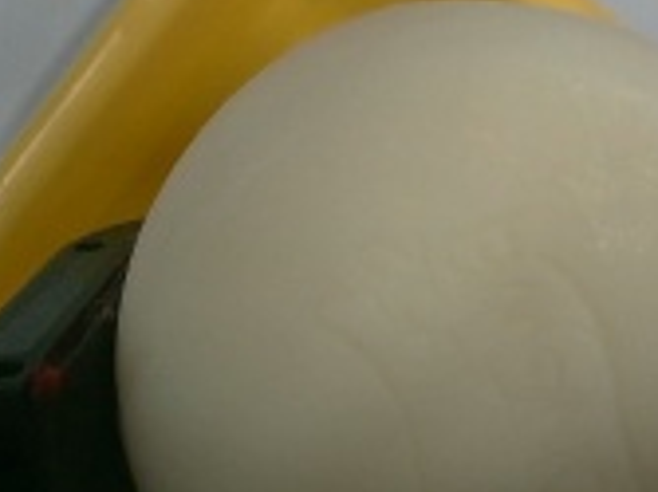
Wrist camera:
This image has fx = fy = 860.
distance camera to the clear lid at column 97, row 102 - not found
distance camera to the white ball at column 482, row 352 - 2.7 in
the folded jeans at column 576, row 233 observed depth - folded jeans not visible
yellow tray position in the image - column 33, row 230
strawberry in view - no
